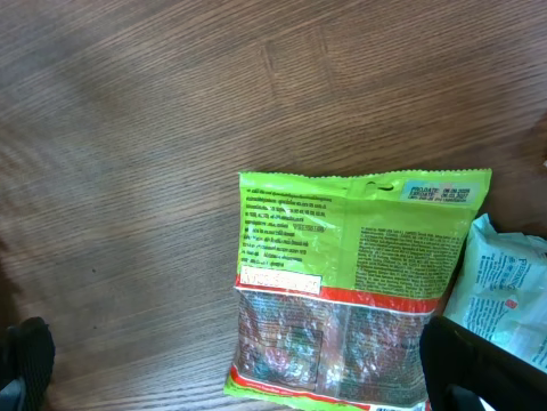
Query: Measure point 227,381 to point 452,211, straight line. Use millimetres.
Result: about 183 mm
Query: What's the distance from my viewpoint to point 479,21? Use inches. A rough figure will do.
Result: about 9 in
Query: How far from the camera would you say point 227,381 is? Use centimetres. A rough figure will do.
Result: about 26 cm
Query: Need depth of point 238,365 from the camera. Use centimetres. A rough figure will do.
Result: about 25 cm
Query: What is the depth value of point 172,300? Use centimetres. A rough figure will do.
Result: about 27 cm
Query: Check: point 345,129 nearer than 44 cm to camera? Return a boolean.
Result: true
